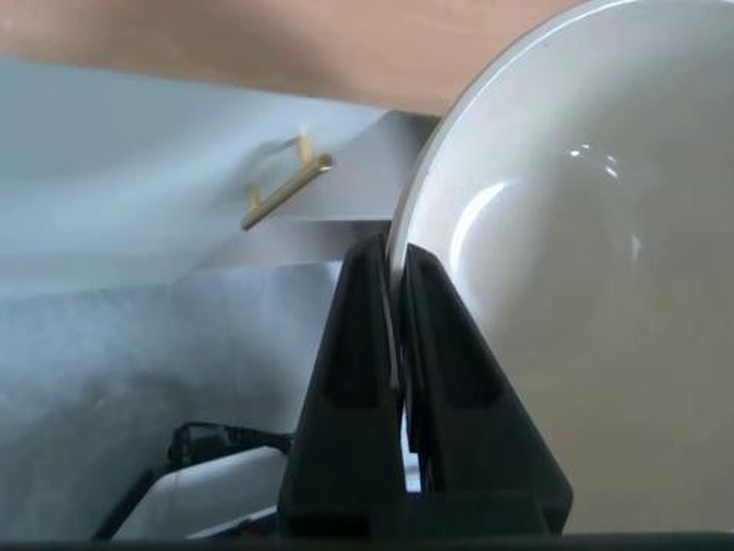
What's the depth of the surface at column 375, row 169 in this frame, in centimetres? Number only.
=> 70.3
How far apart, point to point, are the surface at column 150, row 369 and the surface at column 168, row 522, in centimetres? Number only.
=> 33.3
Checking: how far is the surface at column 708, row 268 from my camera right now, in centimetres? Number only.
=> 18.1
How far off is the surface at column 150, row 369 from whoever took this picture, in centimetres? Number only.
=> 86.1
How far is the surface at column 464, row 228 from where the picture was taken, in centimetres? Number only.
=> 17.5
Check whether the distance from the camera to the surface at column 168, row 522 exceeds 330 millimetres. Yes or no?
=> yes
